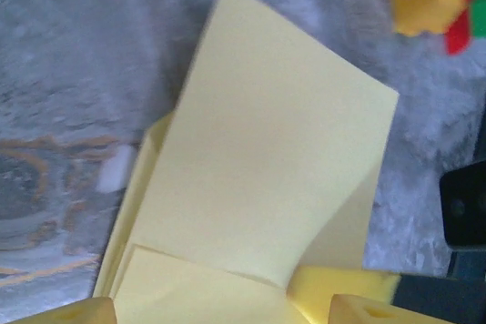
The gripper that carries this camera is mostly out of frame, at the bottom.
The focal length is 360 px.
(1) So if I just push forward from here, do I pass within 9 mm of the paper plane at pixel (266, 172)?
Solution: No
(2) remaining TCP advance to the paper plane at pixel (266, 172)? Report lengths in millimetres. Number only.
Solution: 65
